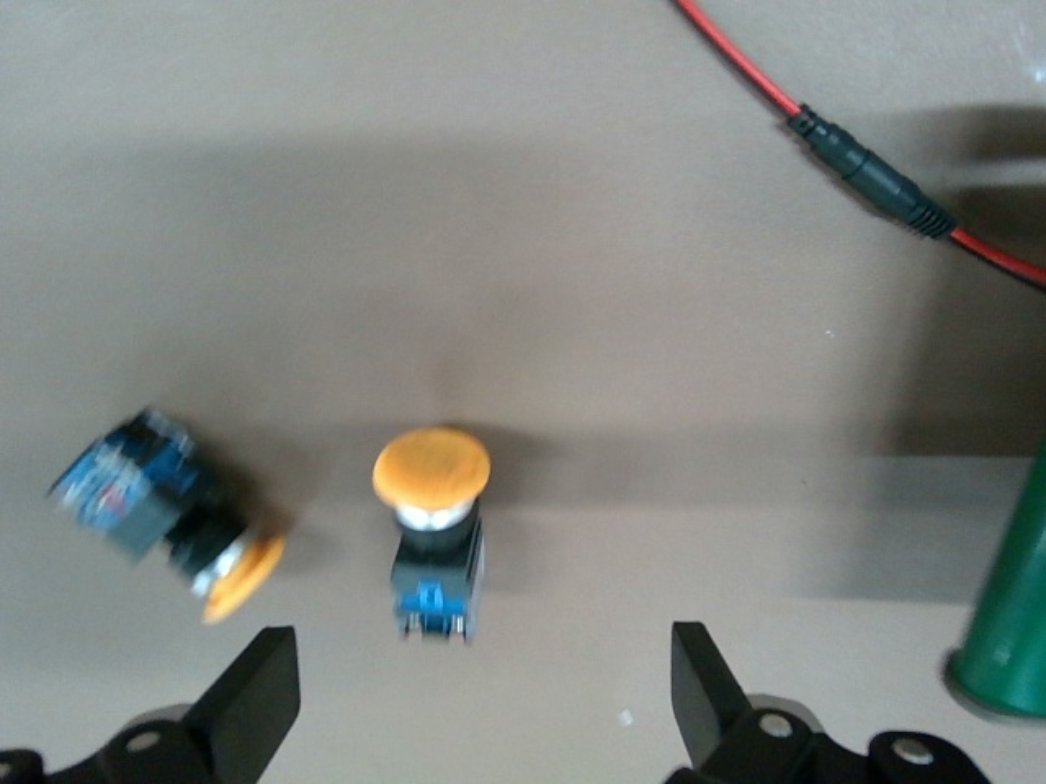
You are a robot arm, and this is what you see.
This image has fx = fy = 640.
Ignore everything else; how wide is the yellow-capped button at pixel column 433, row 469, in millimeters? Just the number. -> 38
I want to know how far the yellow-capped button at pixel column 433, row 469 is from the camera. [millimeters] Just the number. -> 213
